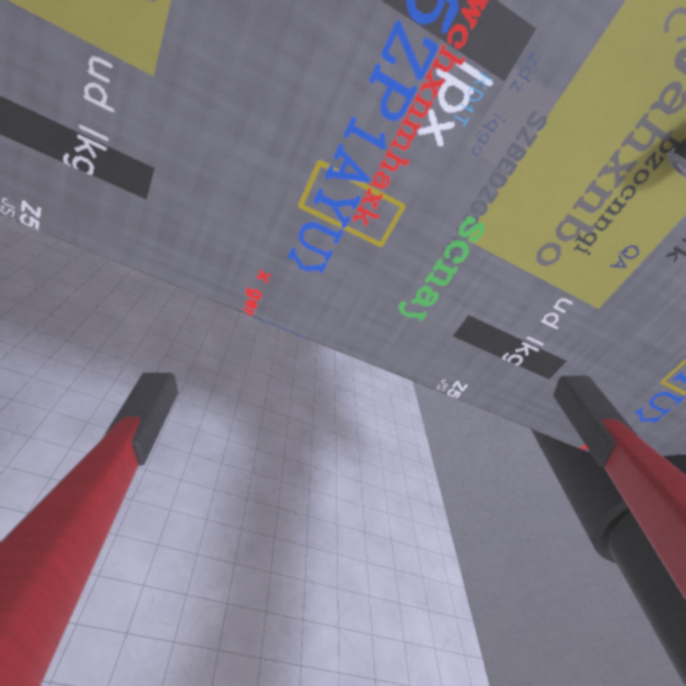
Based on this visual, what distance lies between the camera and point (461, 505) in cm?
150.4

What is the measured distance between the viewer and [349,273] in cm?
19.3

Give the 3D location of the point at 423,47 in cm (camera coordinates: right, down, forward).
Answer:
(2.7, -10.0, 14.8)

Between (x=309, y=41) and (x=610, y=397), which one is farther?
(x=610, y=397)

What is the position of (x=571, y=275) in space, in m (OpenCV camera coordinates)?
(0.102, -0.030, 0.196)

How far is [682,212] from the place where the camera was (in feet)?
0.59

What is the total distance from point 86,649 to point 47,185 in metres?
0.38

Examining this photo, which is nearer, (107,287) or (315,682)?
(315,682)

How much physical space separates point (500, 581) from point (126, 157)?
2048 mm

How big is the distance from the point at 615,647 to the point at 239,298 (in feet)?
9.22

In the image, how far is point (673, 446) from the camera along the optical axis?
25.8 cm

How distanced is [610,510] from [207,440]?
46.4 cm

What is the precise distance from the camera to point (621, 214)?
0.594 feet

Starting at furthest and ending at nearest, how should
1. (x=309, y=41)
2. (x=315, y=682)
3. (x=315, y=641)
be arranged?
(x=315, y=641) > (x=315, y=682) > (x=309, y=41)

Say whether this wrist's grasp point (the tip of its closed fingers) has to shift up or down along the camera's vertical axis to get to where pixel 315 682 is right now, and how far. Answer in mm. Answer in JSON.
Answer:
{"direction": "down", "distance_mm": 312}

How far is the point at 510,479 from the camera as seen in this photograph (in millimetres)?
1436

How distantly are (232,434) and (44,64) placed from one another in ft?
1.68

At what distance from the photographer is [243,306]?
0.657 ft

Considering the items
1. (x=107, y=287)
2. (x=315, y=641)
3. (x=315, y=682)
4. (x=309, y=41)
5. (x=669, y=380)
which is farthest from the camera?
(x=107, y=287)

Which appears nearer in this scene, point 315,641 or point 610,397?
point 610,397

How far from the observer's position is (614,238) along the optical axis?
18.7 cm

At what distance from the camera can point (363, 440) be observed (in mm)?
726

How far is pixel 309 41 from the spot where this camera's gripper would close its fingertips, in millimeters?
117

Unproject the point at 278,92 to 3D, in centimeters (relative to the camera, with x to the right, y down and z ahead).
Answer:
(-2.3, -8.8, 15.4)

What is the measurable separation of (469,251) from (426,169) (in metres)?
0.04

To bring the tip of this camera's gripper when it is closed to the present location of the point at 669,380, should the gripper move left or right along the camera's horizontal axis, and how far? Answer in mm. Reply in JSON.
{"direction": "right", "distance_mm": 165}

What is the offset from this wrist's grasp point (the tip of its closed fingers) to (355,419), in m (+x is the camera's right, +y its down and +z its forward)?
(0.016, 0.122, 0.645)
